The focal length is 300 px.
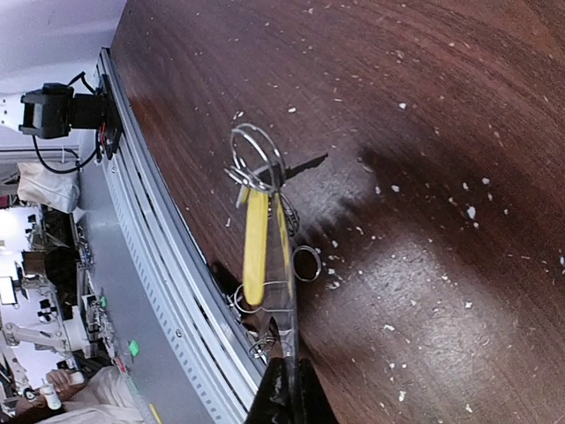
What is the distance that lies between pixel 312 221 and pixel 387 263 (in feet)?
0.17

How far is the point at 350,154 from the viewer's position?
158 millimetres

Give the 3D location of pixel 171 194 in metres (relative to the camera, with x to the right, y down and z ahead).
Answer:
(-0.118, -0.015, 0.294)

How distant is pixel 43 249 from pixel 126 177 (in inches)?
142.50

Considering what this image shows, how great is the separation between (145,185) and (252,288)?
0.951 feet

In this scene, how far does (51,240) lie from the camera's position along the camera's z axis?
2.83m

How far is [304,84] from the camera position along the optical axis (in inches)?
6.85

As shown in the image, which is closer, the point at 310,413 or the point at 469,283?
the point at 310,413

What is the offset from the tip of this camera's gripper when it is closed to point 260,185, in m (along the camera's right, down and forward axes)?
(-0.011, -0.063, 0.015)

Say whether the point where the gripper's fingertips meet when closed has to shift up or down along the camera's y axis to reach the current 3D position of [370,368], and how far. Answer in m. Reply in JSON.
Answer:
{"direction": "down", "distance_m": 0.040}

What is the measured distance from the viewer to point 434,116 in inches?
4.92

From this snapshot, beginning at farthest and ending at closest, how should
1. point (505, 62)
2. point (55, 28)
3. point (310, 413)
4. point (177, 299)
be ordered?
point (55, 28)
point (177, 299)
point (505, 62)
point (310, 413)

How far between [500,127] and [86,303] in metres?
0.87

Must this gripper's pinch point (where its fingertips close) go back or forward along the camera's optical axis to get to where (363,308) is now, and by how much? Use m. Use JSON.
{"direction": "forward", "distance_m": 0.067}

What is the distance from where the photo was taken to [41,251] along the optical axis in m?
2.67

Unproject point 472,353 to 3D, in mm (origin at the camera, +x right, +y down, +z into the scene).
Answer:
(92, 72, 117)

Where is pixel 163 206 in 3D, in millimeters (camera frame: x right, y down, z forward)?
(-135, -3, 311)

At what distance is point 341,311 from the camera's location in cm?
16.9

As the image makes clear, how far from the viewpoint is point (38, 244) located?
107.32 inches

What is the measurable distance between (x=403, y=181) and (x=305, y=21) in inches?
4.72

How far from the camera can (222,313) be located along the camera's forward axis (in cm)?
25.4

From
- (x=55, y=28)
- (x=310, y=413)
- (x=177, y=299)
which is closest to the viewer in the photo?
(x=310, y=413)

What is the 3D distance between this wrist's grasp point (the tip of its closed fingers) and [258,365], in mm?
159

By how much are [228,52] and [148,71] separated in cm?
17.4

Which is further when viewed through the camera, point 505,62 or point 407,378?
point 407,378

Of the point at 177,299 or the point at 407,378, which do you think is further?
the point at 177,299

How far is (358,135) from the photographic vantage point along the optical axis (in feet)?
0.50
